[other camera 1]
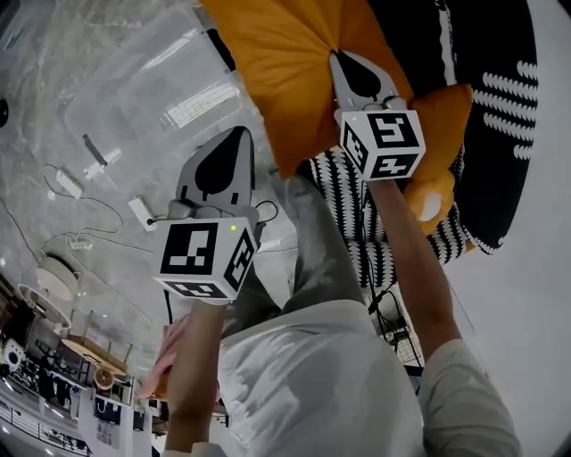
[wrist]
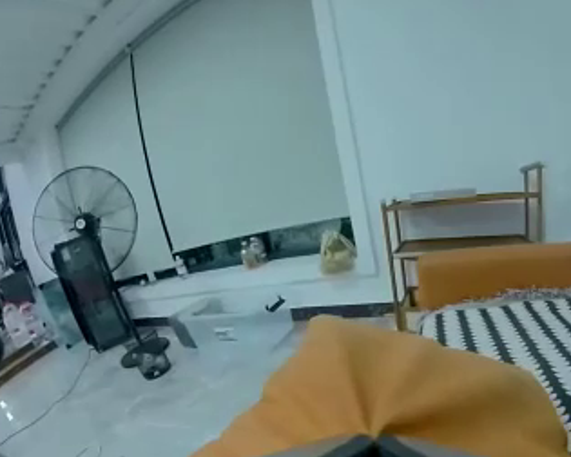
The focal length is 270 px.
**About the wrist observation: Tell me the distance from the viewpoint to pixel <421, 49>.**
The depth is 4.0 feet.

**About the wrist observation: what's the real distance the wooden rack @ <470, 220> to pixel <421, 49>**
About 3.0 feet, straight-line.

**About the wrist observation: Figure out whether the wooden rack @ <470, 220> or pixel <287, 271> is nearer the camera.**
The wooden rack @ <470, 220> is closer to the camera.

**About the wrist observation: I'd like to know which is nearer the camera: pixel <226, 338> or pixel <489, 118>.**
Pixel <489, 118>, by the look of it.

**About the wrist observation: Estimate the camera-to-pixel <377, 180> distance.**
The camera is 4.7 feet from pixel <377, 180>.

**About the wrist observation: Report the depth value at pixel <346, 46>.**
4.6 feet, roughly.

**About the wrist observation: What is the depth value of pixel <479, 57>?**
3.5 feet.

